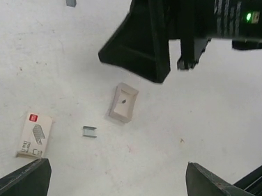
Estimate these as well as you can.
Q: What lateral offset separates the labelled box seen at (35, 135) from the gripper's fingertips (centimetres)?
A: 10 cm to the left
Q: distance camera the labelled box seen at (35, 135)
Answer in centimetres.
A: 31 cm
